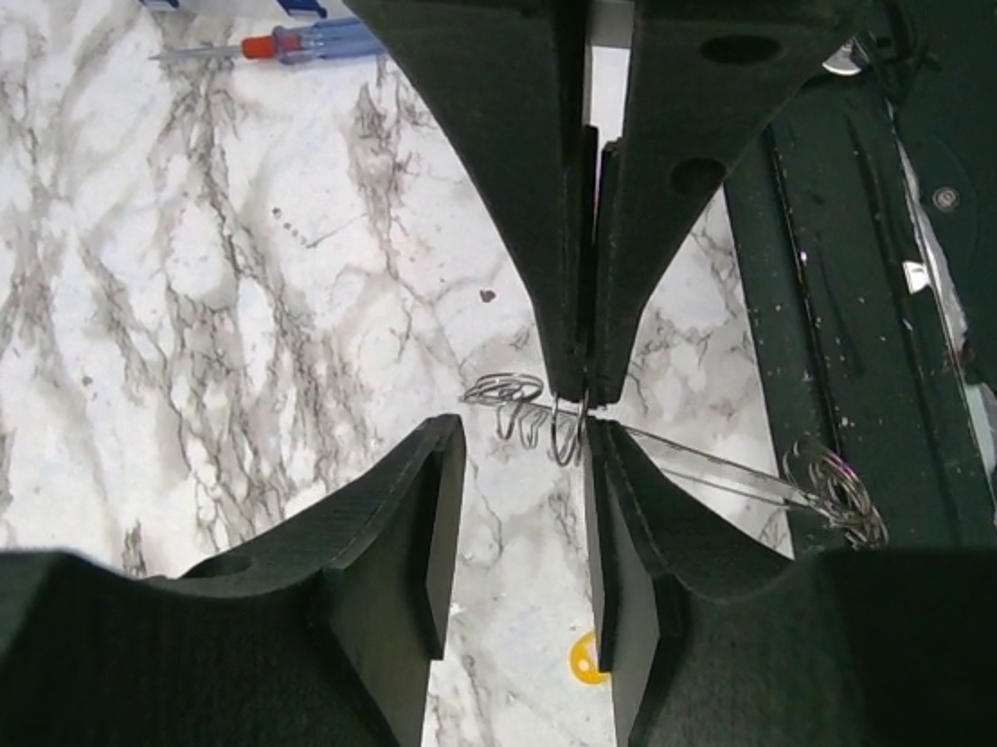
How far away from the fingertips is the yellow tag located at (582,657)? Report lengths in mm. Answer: 244 millimeters
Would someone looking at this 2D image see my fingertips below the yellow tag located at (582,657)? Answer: no
